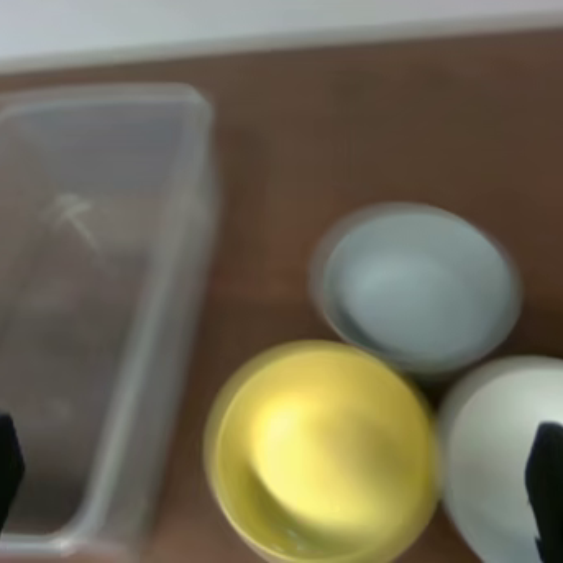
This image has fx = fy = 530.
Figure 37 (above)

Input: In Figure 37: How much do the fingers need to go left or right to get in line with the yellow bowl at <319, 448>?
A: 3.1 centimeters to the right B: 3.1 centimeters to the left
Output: A
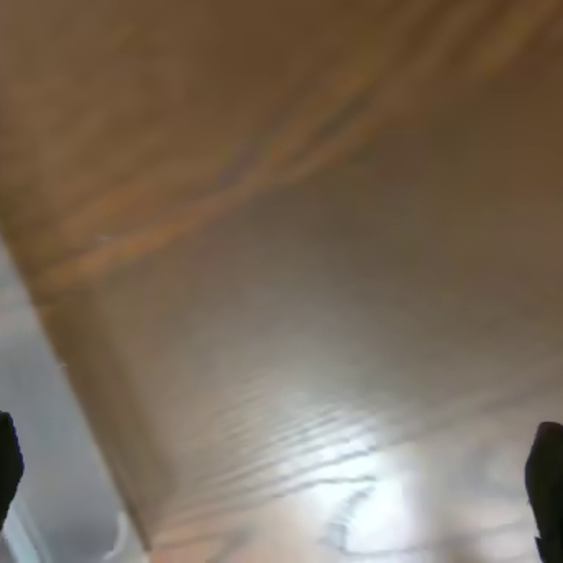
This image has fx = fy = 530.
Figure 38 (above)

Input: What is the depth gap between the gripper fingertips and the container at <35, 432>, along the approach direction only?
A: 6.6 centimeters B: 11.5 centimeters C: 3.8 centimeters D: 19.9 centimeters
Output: D
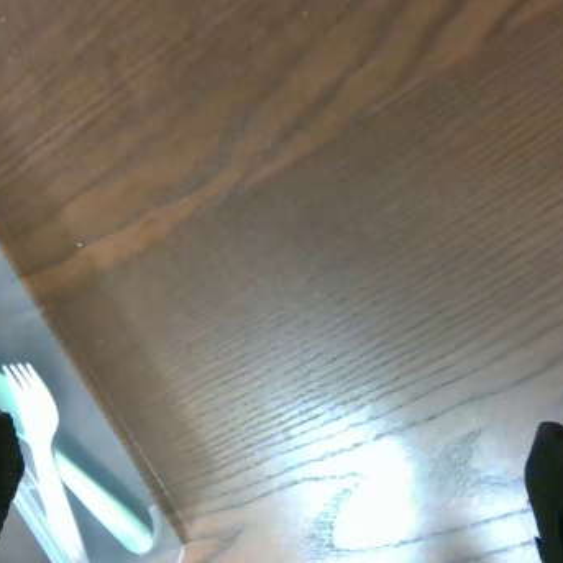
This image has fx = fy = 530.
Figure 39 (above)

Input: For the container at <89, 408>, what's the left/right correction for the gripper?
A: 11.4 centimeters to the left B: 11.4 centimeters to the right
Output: A
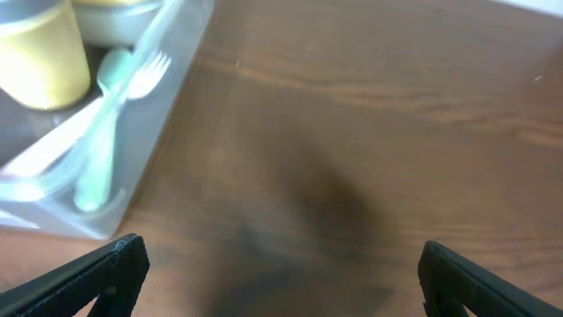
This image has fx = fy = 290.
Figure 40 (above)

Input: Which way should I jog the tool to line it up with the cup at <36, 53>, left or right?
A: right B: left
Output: B
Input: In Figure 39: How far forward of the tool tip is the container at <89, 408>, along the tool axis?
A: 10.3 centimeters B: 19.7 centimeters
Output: B
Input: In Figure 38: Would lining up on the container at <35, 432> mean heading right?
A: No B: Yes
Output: A
